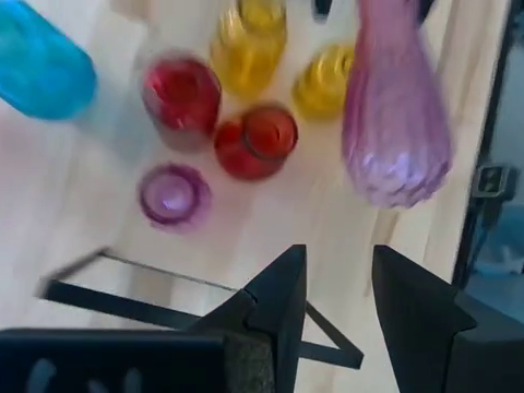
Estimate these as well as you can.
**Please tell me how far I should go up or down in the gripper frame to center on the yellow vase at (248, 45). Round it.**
Up 7 cm.

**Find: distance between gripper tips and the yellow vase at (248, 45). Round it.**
About 21 cm.

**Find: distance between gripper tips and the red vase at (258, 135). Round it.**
About 17 cm.

